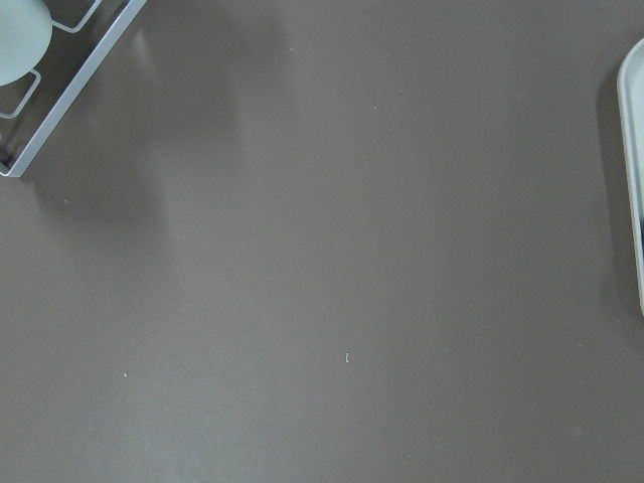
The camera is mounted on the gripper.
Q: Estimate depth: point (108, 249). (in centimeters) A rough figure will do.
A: around 39 centimeters
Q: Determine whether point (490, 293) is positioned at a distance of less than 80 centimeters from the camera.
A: yep
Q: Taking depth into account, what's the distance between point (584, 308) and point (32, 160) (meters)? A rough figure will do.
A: around 0.45 meters
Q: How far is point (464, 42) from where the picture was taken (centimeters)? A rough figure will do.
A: around 34 centimeters
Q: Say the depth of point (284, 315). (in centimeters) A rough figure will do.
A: around 37 centimeters
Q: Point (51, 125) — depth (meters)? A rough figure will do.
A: around 0.39 meters
